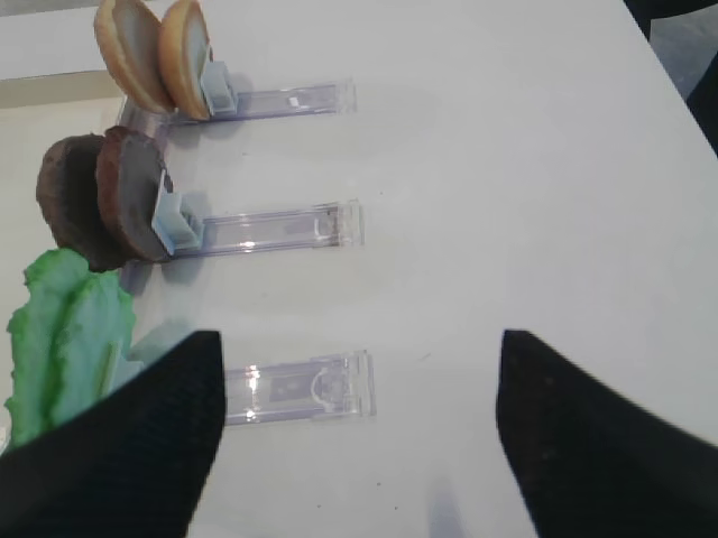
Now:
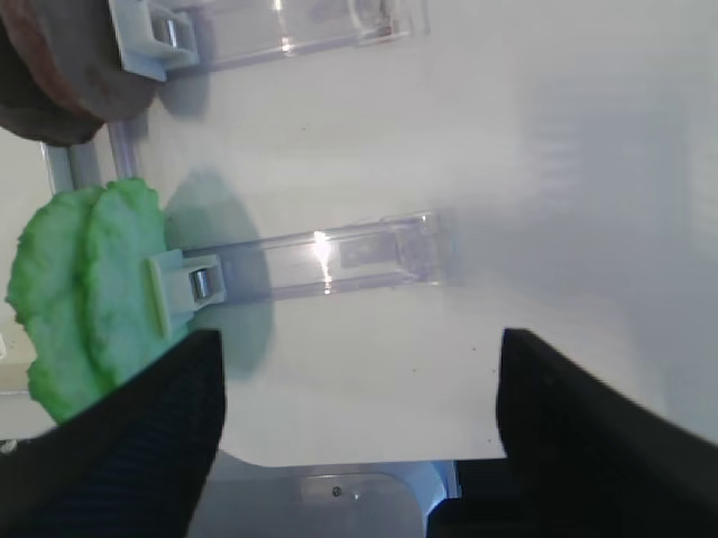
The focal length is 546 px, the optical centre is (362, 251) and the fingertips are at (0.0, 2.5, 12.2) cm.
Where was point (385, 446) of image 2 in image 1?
out of view
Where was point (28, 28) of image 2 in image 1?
[111, 167]
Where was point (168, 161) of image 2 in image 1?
[151, 312]
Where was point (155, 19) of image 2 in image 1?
[183, 208]
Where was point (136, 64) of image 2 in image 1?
[158, 229]
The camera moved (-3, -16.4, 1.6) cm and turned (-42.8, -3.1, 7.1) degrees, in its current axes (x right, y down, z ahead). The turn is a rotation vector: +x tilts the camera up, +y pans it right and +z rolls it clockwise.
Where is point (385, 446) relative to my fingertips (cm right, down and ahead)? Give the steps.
Match in image 1: out of view, so can't triangulate
Depth by eye ≈ 30.3 cm
Right of the camera = (x - centre x) * depth / focal length = (385 - 362) * 30.3 / 546 = 1.3 cm
Down from the camera = (y - centre y) * depth / focal length = (446 - 251) * 30.3 / 546 = 10.8 cm
From the fingertips = (right, down, depth) - fingertips = (1.3, 10.8, 30.3) - (0.0, 2.5, 12.2) = (1.3, 8.3, 18.1) cm
Would the fingertips close on that exact spot? no
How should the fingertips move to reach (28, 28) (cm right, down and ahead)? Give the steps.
Match in image 1: (111, 167)
Lens distortion: small
Corrected for the turn = (111, 167) rotated by (42.8, 3.1, -7.1) degrees = (-21, -358)
Shift in y = -358 - 28 = -386 px
Pixels from centre = -358 - 251 = -609 px
Depth = (focal length * move down - pixels from centre * move ahead) / shift = (546 * (-16.4) - (-609) * 1.6) / (-386) = (-8954.4 - (-974.4)) / (-386) = -7980 / (-386) = 20.7 cm
Right of the camera ≈ -12.5 cm
Down from the camera ≈ -8.4 cm
From the fingertips = (right, down, depth) - fingertips = (-12.5, -8.4, 20.7) - (0.0, 2.5, 12.2) = (-12.5, -10.9, 8.5) cm
Would the fingertips close on that exact spot? no
